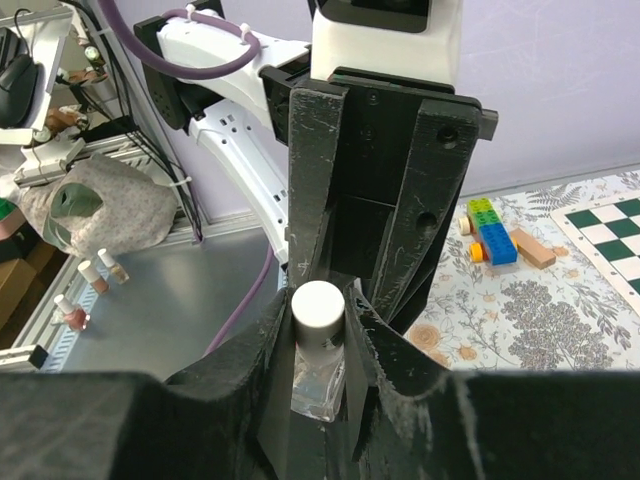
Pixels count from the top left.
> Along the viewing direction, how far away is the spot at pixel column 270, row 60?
approximately 0.330 m
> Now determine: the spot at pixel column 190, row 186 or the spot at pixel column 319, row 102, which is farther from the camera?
the spot at pixel column 190, row 186
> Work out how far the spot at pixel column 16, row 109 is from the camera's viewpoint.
approximately 0.571 m
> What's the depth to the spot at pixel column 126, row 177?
approximately 0.795 m
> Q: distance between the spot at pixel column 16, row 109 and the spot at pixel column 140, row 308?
approximately 0.337 m
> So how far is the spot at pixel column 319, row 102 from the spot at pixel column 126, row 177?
approximately 0.730 m
